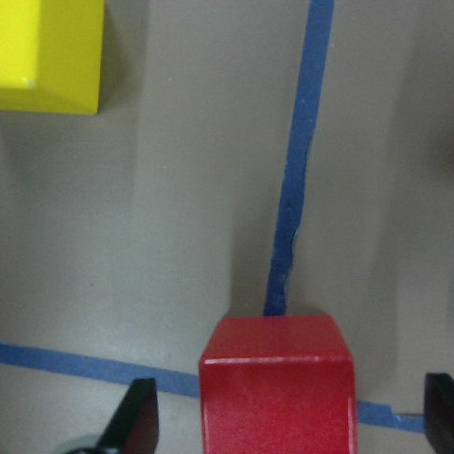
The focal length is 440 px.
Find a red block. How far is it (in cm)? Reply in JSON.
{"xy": [277, 374], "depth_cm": 13.9}
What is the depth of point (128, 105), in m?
0.184
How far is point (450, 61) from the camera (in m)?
0.174
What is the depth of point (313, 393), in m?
0.139
